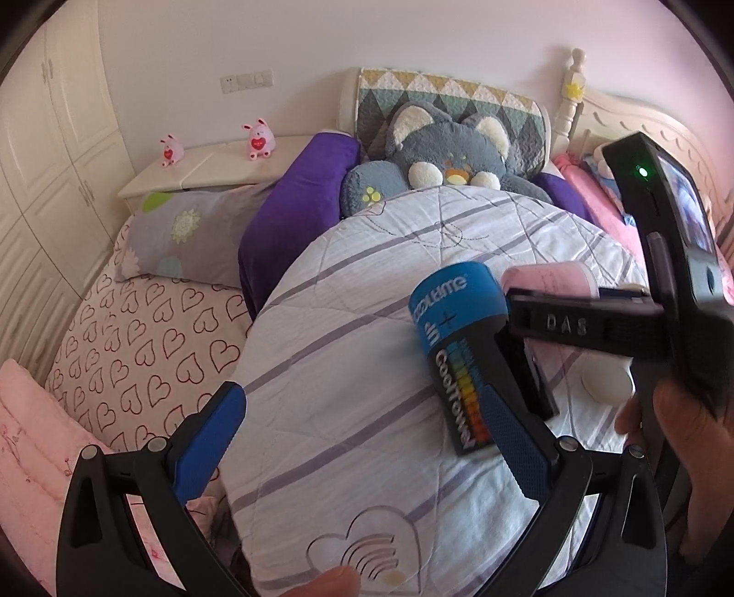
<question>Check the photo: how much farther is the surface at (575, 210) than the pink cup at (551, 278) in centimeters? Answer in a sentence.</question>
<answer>Relative to the camera, the surface at (575, 210) is deeper than the pink cup at (551, 278) by 43.6 centimeters.</answer>
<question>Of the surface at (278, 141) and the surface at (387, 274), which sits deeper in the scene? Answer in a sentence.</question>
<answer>Comparing how far the surface at (278, 141) and the surface at (387, 274) are from the camera, the farther is the surface at (278, 141).</answer>
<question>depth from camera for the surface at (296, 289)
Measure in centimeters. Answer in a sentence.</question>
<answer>The camera depth at the surface at (296, 289) is 23.5 centimeters.</answer>
